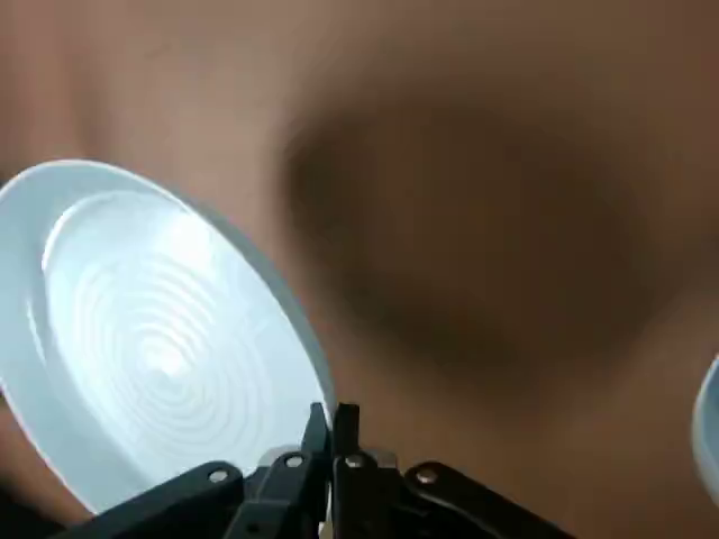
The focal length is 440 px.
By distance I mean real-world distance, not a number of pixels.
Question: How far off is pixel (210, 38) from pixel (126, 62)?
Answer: roughly 6.5 centimetres

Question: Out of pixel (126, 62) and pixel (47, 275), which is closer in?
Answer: pixel (47, 275)

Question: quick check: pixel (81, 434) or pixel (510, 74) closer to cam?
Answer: pixel (510, 74)

